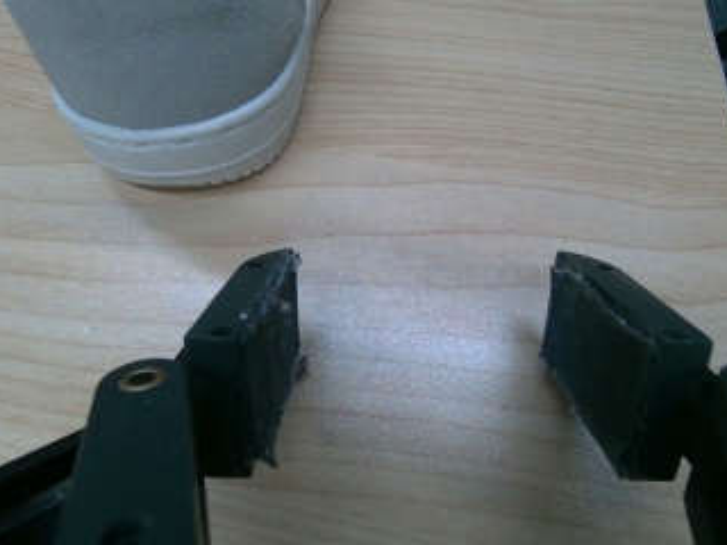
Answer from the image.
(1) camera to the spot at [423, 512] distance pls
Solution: Roughly 92 millimetres.
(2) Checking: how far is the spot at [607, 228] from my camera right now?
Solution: Roughly 122 millimetres.
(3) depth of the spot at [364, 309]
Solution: Roughly 113 millimetres.
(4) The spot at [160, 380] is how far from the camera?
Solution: Roughly 63 millimetres.
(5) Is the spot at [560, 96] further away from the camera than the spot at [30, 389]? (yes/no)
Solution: Yes.
